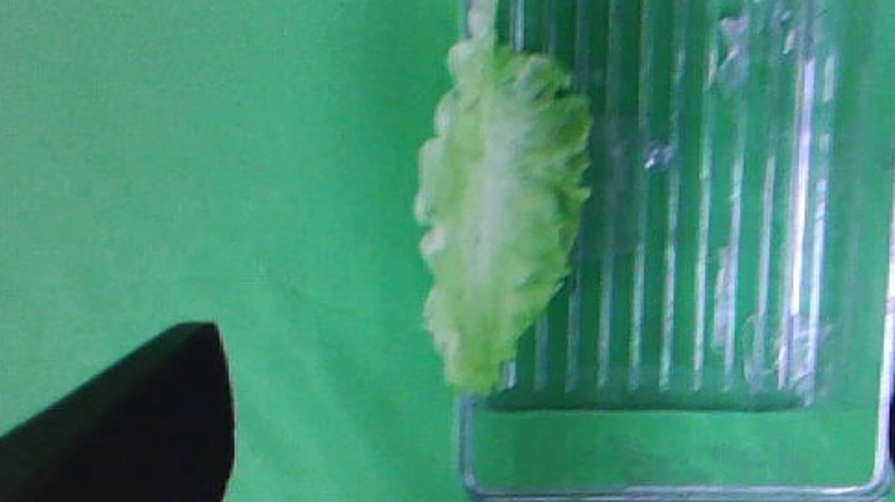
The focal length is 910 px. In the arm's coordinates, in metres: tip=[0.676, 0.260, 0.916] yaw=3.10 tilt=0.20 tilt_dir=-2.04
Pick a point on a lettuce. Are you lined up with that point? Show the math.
Lettuce: pixel (501, 192)
Spot straight below the gripper: (505, 138)
Error right in the image ≈ -0.001 m
Error up in the image ≈ -0.018 m
Image right, in the arm's axes = (cos(yaw), sin(yaw)) = (cos(3.10), sin(3.10)) = (-0.999, 0.042)
Image up, in the arm's axes = (-sin(yaw), cos(yaw)) = (-0.042, -0.999)
Move = error right × image right + error up × image up = -0.001 × (-0.999, 0.042) + (-0.018) × (-0.042, -0.999) = (0.002, 0.018) m
New position = tip + move = (0.676, 0.260) + (0.002, 0.018) = (0.678, 0.278) m
Length of the move = √(0.002² + 0.018²) = 0.018 m
Lined up (within 0.02 m)? 0.018 < 0.02, so yes
